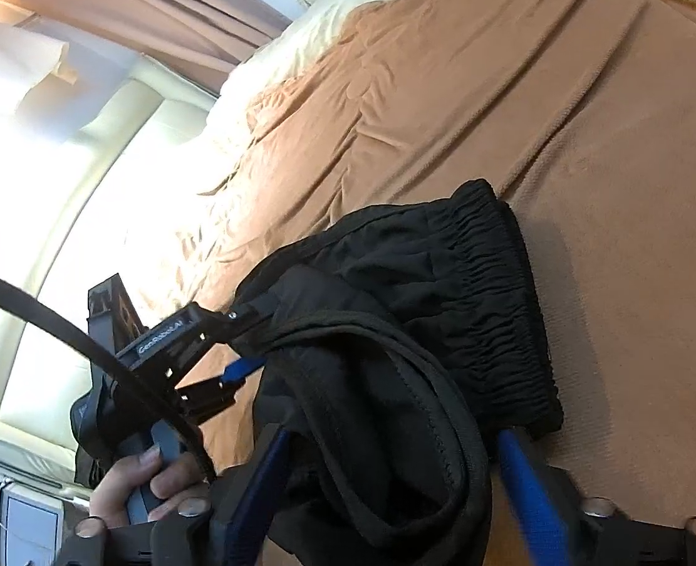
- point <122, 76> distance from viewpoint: 1.387 metres.
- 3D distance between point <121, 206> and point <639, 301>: 1.520 metres.
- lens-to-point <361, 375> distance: 0.156 metres.
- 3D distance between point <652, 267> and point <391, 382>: 0.130 metres.
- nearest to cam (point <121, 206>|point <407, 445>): Point <407, 445>.
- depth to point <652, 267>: 0.143 metres.
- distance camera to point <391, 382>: 0.148 metres.
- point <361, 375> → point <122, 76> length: 1.869 metres.
